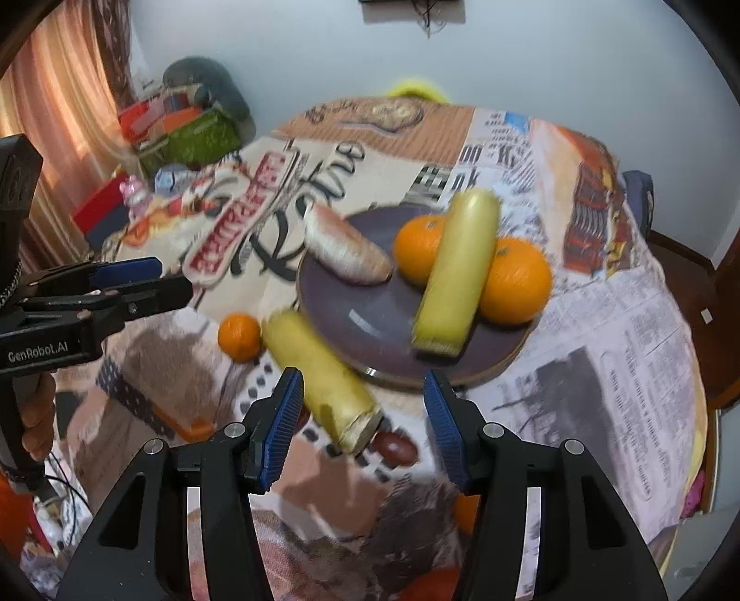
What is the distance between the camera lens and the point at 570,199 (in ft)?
0.883

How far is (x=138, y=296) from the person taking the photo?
10.8 cm

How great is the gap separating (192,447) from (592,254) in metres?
0.351

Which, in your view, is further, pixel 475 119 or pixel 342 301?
pixel 475 119

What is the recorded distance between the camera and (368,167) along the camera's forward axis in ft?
1.207

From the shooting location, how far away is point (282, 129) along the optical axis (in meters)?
0.432

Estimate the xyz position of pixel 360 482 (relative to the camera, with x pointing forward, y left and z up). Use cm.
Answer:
(14.6, 0.1, -10.4)

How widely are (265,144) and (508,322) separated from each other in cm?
43.9

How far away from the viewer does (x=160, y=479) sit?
48mm

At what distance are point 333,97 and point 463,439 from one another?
4.707 feet

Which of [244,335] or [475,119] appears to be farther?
[475,119]

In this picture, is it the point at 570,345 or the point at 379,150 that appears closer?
the point at 570,345

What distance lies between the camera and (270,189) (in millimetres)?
372

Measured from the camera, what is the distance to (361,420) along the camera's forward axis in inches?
5.80

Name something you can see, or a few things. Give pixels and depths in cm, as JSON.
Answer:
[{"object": "plate", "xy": [370, 319], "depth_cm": 21.4}]

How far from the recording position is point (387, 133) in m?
0.410

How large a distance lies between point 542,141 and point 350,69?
1.043 metres

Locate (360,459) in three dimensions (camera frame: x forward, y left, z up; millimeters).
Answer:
(156, 1, -92)
